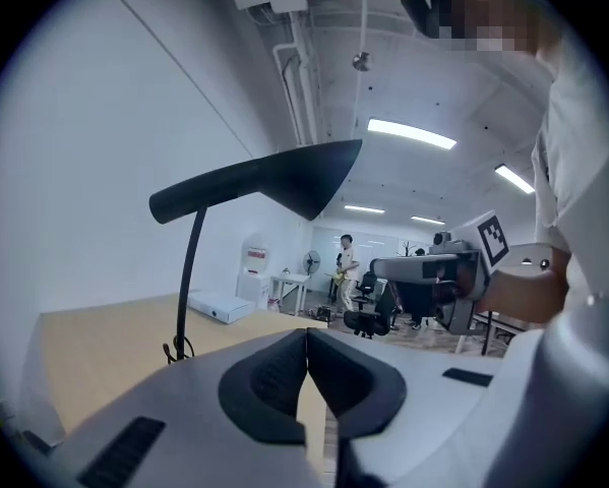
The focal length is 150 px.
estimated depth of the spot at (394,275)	168 millimetres
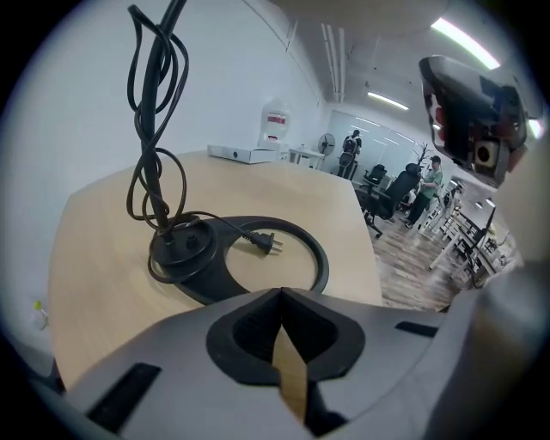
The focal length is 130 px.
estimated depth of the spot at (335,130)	3625 millimetres
